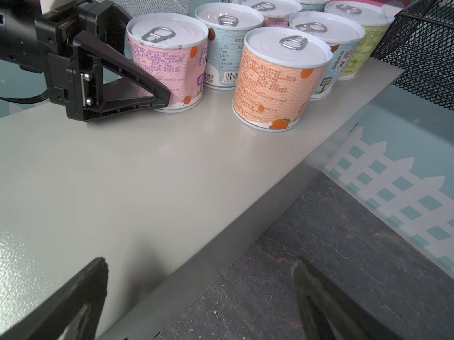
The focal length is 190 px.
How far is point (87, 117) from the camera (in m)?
0.170
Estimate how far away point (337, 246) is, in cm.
47.2
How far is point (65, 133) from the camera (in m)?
0.178
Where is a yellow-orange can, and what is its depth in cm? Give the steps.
Position in the image: (286, 58)
Opposite edges: (239, 72), (315, 87)
Apparent size = sqrt((315 - 239)^2 + (87 - 72)^2) = 77 px
Real size: about 6.6 cm
Depth = focal length * real size / apparent size = 190 * 6.6 / 77 = 16.3 cm
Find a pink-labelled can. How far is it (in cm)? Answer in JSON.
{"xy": [167, 37], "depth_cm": 16.4}
